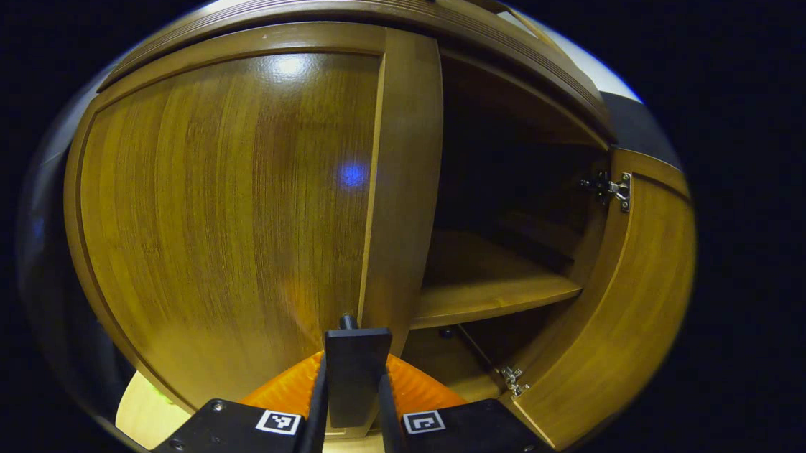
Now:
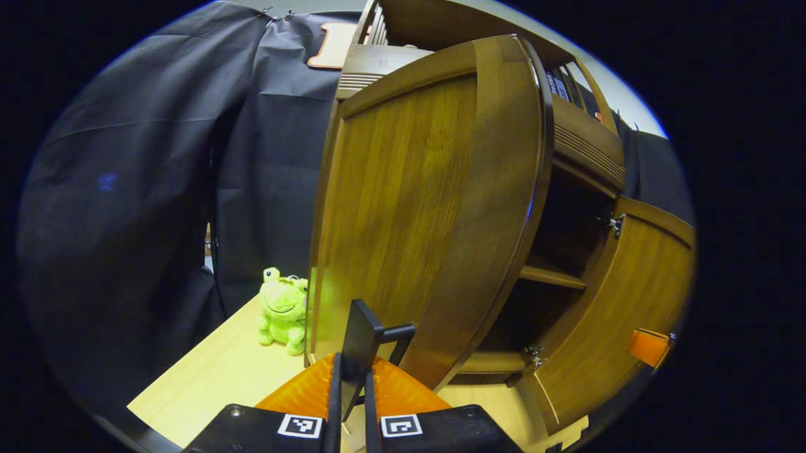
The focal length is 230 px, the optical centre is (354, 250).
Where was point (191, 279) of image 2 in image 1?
[90, 334]
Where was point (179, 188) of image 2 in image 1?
out of view
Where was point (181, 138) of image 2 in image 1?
out of view
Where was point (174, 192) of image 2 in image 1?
out of view
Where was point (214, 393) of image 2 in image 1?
out of view
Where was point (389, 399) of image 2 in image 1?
on the gripper
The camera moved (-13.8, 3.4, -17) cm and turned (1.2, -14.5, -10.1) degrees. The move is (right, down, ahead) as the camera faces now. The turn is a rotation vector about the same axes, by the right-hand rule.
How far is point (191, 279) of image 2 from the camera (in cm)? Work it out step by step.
In image 1: (90, 334)
Lens distortion: too large to triangulate
Estimated depth ≈ 54.0 cm
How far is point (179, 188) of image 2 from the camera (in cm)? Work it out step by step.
In image 1: out of view, so can't triangulate
Estimated depth ≈ 39.6 cm
